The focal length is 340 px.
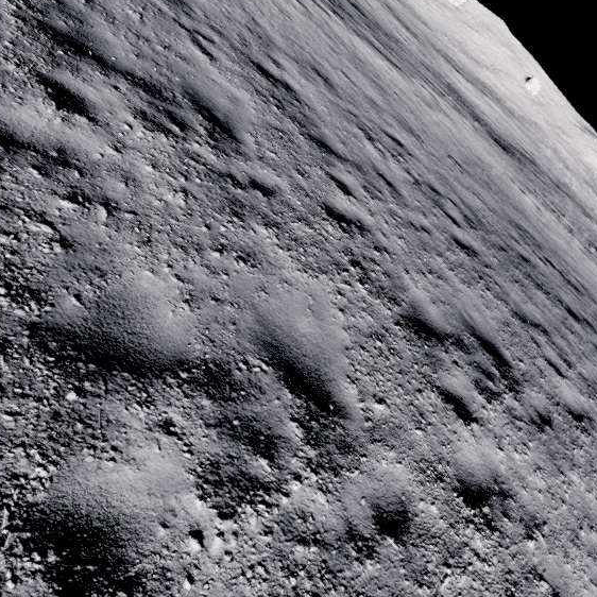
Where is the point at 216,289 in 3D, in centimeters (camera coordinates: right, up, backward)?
(-80, 9, -335)

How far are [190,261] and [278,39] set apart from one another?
8758 mm

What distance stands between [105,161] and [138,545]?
3306mm

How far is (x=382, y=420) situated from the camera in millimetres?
3574

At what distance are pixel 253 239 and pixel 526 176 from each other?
26496 mm

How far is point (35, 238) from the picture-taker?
266 centimetres

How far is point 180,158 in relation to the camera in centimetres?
414

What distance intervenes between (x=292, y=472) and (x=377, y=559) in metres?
0.97

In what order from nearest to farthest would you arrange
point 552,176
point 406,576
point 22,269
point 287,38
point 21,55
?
point 22,269
point 406,576
point 21,55
point 287,38
point 552,176

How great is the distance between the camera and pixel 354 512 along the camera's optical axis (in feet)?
9.32

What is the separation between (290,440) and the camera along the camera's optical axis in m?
2.89

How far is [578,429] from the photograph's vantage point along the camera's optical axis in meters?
5.93

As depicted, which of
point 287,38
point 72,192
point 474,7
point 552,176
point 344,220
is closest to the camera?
point 72,192

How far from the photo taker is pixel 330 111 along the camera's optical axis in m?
8.16

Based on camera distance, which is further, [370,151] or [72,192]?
[370,151]

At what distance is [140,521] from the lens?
208cm

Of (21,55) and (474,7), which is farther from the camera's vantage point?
(474,7)

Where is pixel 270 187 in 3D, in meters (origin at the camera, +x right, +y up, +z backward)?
(-0.40, 1.60, -4.86)

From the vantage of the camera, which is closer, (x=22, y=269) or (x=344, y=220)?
(x=22, y=269)

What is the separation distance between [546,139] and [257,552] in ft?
232

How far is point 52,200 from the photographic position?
2.92 m

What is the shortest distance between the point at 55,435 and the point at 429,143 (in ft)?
44.2

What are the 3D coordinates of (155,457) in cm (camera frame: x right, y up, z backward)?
(-94, -104, -230)
